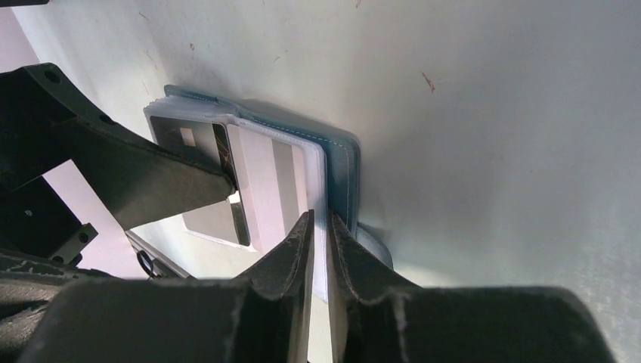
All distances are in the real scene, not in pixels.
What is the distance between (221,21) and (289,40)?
0.160ft

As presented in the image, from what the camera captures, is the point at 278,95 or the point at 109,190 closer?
the point at 278,95

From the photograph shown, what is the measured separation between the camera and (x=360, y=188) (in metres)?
0.137

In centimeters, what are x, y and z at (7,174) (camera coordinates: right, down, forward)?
(-14.6, -0.3, 14.9)

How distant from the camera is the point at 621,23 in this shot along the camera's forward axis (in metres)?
0.064

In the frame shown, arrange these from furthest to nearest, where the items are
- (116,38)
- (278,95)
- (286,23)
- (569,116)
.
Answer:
(116,38), (278,95), (286,23), (569,116)

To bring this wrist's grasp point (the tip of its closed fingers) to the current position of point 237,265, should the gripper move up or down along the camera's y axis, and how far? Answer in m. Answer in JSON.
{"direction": "down", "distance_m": 0.058}

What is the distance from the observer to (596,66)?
0.069 m

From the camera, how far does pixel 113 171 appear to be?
182mm

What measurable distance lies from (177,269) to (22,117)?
1.210ft

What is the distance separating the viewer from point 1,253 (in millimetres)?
99

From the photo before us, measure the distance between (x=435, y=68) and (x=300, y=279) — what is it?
69mm

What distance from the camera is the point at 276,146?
14.9 centimetres

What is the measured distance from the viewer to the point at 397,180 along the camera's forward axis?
12.0cm

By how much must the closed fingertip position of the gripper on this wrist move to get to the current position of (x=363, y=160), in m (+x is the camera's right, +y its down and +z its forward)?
(0.018, -0.025, -0.021)

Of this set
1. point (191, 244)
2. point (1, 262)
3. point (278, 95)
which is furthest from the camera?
point (191, 244)

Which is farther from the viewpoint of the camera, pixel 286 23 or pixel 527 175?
pixel 286 23

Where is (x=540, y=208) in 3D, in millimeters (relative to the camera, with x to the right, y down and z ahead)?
(60, 7, 89)

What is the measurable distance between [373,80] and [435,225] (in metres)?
0.056

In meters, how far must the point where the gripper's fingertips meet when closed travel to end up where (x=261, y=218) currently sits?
0.050

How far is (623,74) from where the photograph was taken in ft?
0.219

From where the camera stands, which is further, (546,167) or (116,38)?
(116,38)

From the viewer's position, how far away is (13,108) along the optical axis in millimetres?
160

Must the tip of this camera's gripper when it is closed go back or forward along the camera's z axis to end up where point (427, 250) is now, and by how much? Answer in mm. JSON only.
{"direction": "back", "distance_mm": 24}

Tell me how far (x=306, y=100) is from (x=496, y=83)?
7.5 cm

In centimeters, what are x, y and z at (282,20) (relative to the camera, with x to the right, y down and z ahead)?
(-1.6, -6.3, 12.7)
